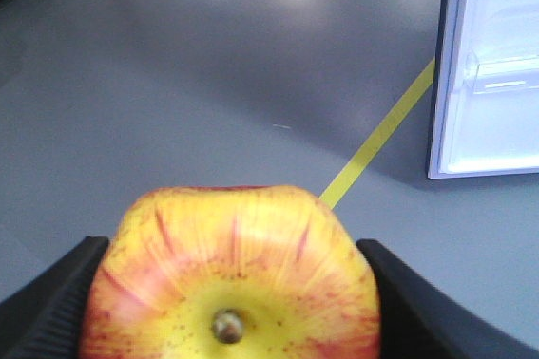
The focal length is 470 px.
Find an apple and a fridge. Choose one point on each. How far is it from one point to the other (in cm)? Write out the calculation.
Apple: at (231, 292), depth ≈ 9.4 cm
Fridge: at (485, 132), depth ≈ 115.9 cm
Gap in the image plane ≈ 62.0 cm
Depth gap = 115.9 - 9.4 = 106.5 cm
Distance = √(gap in the image plane² + depth gap²) = √(62.0² + 106.5²) = 123.2 cm
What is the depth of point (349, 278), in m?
0.095
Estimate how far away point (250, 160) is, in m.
1.593
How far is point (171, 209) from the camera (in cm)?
9.9
